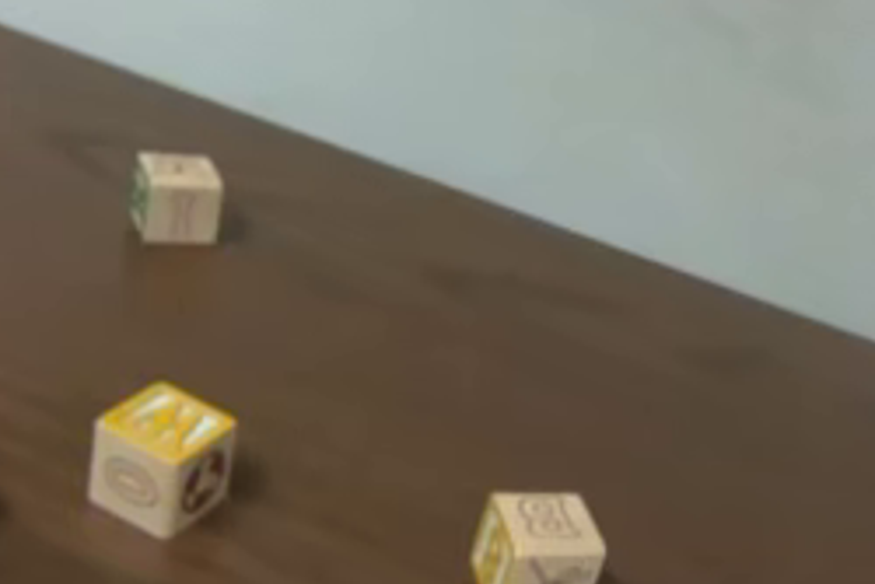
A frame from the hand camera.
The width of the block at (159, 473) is 4 centimeters.
